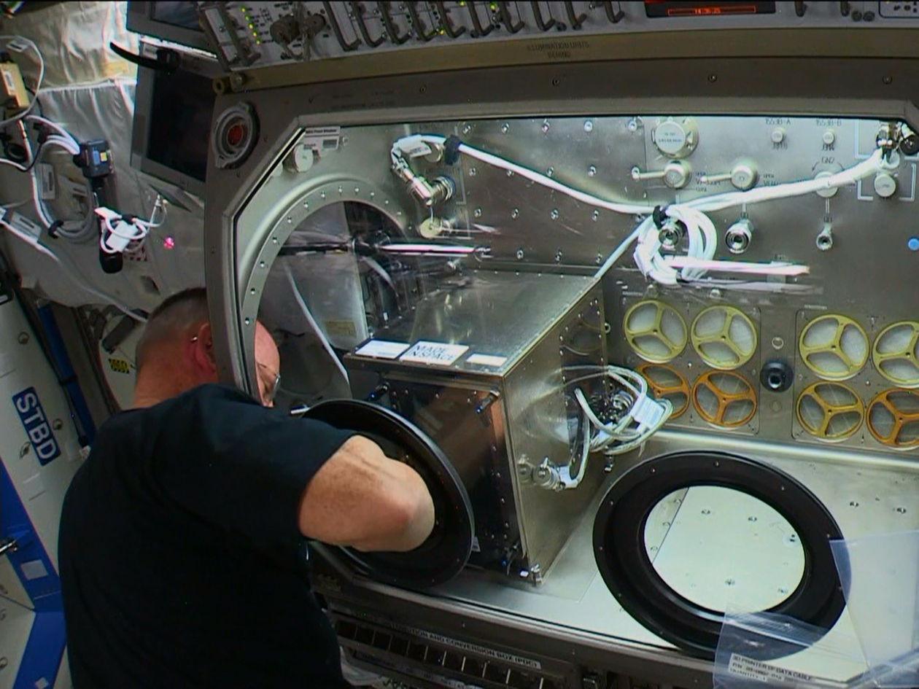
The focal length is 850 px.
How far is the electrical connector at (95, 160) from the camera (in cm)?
299.6
